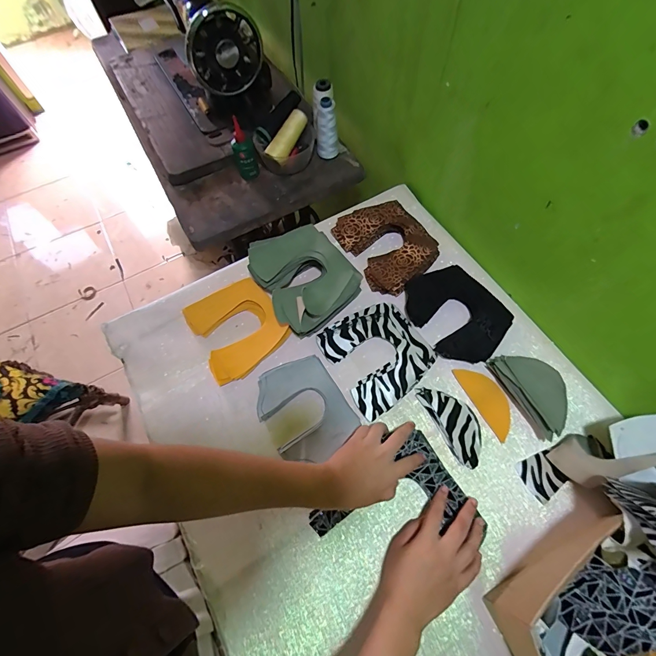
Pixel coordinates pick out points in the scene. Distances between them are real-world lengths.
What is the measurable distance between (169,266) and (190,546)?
1.309m

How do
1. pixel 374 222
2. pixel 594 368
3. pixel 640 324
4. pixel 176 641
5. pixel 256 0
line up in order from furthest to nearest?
pixel 256 0 > pixel 374 222 > pixel 594 368 > pixel 640 324 > pixel 176 641

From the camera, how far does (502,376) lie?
1.627 ft

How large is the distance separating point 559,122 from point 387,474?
450mm

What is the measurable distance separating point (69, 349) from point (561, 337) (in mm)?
1598

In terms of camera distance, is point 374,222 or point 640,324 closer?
point 640,324

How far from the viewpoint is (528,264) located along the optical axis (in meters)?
0.521

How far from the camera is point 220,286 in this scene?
598 millimetres

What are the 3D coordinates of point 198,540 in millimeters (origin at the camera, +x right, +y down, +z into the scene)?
(-167, 273, 442)

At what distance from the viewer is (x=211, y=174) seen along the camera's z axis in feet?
2.396

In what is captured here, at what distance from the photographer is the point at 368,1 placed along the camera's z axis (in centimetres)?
56.0

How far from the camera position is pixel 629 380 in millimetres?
451

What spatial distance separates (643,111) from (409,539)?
0.498m

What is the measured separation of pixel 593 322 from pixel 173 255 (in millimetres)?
1505

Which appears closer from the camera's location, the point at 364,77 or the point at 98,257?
the point at 364,77

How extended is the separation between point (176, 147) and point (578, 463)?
91.8cm

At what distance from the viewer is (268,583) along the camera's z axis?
422 millimetres

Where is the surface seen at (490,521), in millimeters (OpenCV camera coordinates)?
(207, 246, 438)

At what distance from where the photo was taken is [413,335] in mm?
548

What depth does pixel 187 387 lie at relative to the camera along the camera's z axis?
1.762 ft

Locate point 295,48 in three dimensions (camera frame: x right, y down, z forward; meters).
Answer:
(-0.072, -0.615, 0.758)

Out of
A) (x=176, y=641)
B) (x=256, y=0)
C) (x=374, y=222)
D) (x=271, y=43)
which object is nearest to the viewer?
(x=176, y=641)

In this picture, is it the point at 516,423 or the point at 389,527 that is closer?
the point at 389,527
